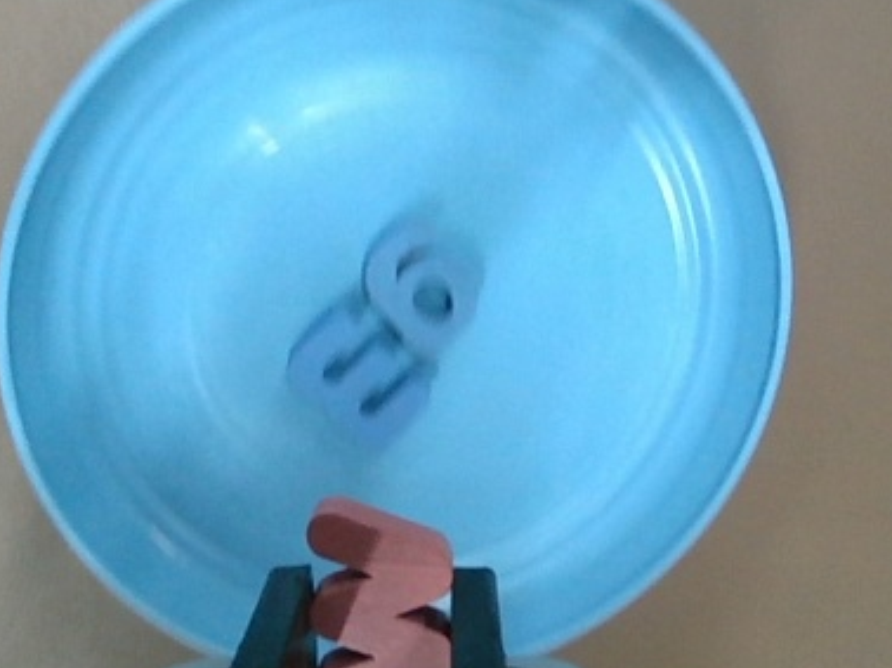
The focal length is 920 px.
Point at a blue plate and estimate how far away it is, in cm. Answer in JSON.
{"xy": [366, 74], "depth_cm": 22.6}
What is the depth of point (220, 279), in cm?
23.2
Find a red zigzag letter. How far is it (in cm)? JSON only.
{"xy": [371, 607], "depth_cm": 14.7}
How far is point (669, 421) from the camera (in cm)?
26.1
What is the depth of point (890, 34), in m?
0.254
